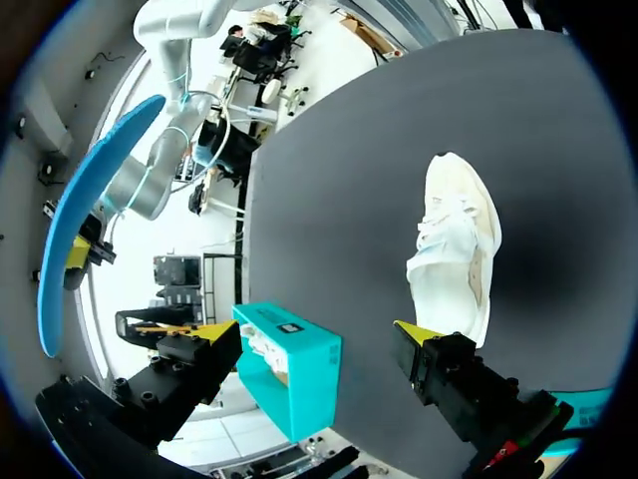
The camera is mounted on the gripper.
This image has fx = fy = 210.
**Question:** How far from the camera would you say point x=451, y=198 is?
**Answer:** 20.8 cm

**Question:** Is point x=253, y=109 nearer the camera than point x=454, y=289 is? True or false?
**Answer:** False

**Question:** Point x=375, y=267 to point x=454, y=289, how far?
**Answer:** 20.1 cm

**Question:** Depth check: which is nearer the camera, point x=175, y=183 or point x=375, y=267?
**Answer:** Point x=375, y=267

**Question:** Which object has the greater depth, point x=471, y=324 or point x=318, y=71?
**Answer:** Point x=318, y=71

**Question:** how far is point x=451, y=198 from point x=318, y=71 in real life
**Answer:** 261.4 cm

